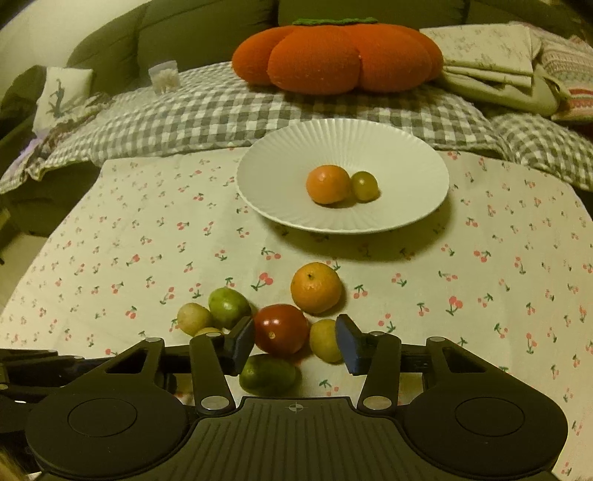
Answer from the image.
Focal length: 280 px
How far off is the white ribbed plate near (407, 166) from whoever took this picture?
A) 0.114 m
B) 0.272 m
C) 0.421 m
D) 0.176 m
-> B
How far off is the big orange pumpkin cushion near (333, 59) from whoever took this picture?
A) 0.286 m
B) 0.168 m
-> A
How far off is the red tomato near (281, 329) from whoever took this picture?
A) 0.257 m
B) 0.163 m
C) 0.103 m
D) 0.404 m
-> B
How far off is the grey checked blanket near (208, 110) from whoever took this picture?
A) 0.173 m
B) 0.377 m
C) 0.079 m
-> B
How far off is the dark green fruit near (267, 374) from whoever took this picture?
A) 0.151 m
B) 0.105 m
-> A
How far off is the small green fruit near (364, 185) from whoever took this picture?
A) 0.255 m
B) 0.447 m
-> A
